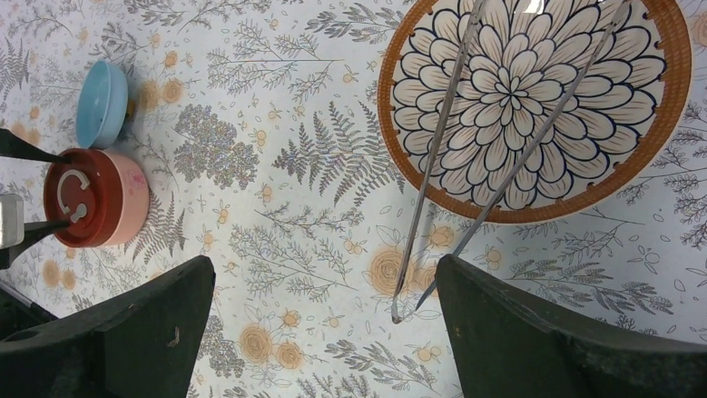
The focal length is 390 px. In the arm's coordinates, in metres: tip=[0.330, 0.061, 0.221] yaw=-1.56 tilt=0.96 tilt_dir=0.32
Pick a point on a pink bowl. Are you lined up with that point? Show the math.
Pink bowl: pixel (134, 204)
Where the gripper would land if lowered vertically: (427, 239)
Error right in the picture ~ -0.336 m
Error up in the picture ~ 0.040 m
Picture right, in the arm's axes = (cos(yaw), sin(yaw)) = (cos(-1.56), sin(-1.56)) = (0.011, -1.000)
Picture up, in the arm's axes = (-sin(yaw), cos(yaw)) = (1.000, 0.011)
Move = error right * picture right + error up * picture up = -0.336 * (0.011, -1.000) + 0.040 * (1.000, 0.011) = (0.036, 0.336) m
Target = tip + move = (0.330, 0.061) + (0.036, 0.336) = (0.366, 0.397) m
Length of the move = sqrt(0.036**2 + 0.336**2) = 0.338 m
Lined up (within 0.02 m)? 0.338 >= 0.02, so no
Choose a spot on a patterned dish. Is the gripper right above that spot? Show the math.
Patterned dish: pixel (538, 37)
Where the gripper would land if lowered vertically: (427, 239)
Error right in the picture ~ 0.091 m
Error up in the picture ~ 0.157 m
Picture right, in the arm's axes = (cos(yaw), sin(yaw)) = (cos(-1.56), sin(-1.56)) = (0.011, -1.000)
Picture up, in the arm's axes = (-sin(yaw), cos(yaw)) = (1.000, 0.011)
Move = error right * picture right + error up * picture up = 0.091 * (0.011, -1.000) + 0.157 * (1.000, 0.011) = (0.158, -0.089) m
Target = tip + move = (0.330, 0.061) + (0.158, -0.089) = (0.488, -0.028) m
Length of the move = sqrt(0.158**2 + (-0.089)**2) = 0.181 m
Lined up (within 0.02 m)? 0.181 >= 0.02, so no
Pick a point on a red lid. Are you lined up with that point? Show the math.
Red lid: pixel (89, 178)
Where the gripper would land if lowered vertically: (427, 239)
Error right in the picture ~ -0.363 m
Error up in the picture ~ 0.069 m
Picture right, in the arm's axes = (cos(yaw), sin(yaw)) = (cos(-1.56), sin(-1.56)) = (0.011, -1.000)
Picture up, in the arm's axes = (-sin(yaw), cos(yaw)) = (1.000, 0.011)
Move = error right * picture right + error up * picture up = -0.363 * (0.011, -1.000) + 0.069 * (1.000, 0.011) = (0.065, 0.364) m
Target = tip + move = (0.330, 0.061) + (0.065, 0.364) = (0.395, 0.425) m
Length of the move = sqrt(0.065**2 + 0.364**2) = 0.370 m
Lined up (within 0.02 m)? 0.370 >= 0.02, so no
